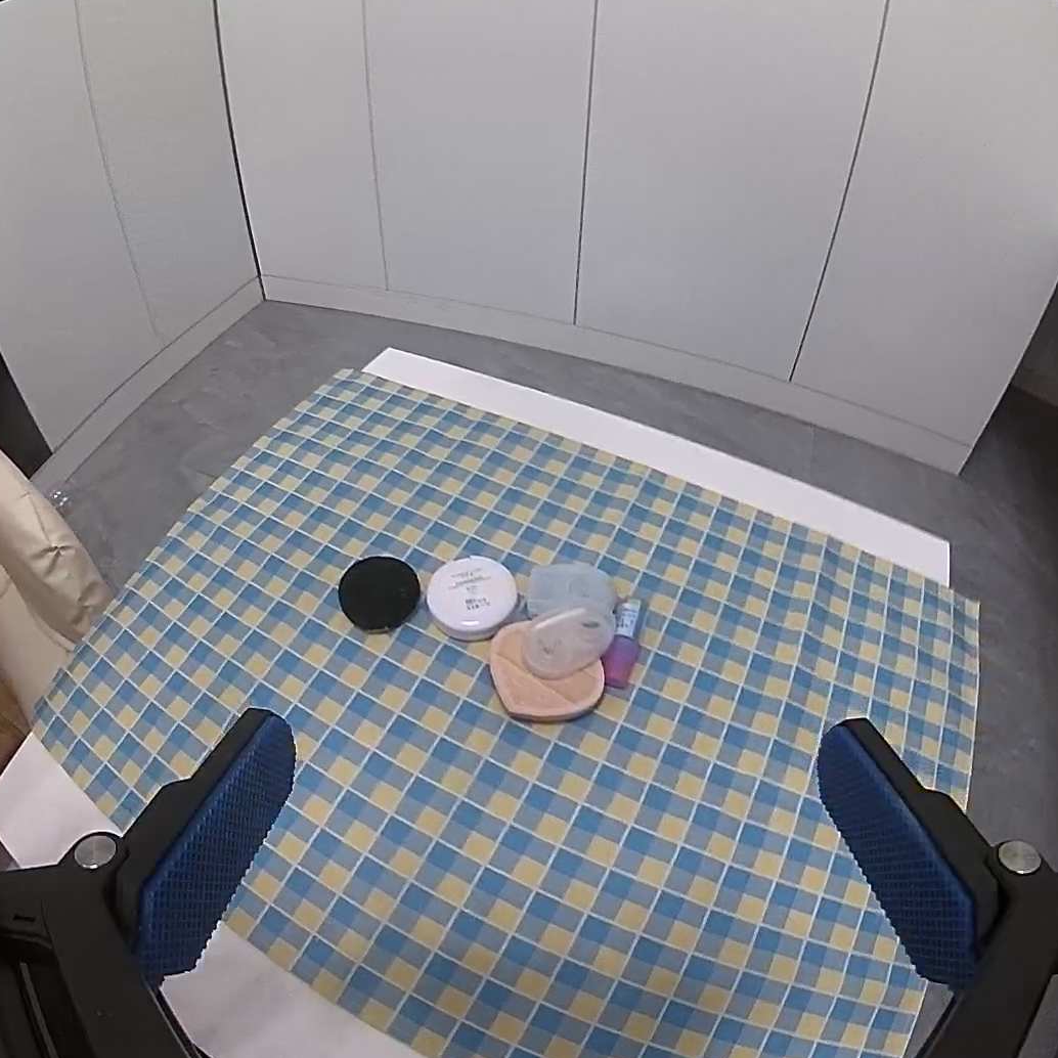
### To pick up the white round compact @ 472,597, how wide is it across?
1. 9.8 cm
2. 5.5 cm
2

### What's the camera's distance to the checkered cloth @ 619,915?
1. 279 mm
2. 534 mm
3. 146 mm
1

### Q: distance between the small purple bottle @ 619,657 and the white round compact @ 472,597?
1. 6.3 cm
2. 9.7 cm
2

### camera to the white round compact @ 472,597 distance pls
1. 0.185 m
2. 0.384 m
2

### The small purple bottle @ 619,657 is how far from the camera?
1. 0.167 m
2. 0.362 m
2

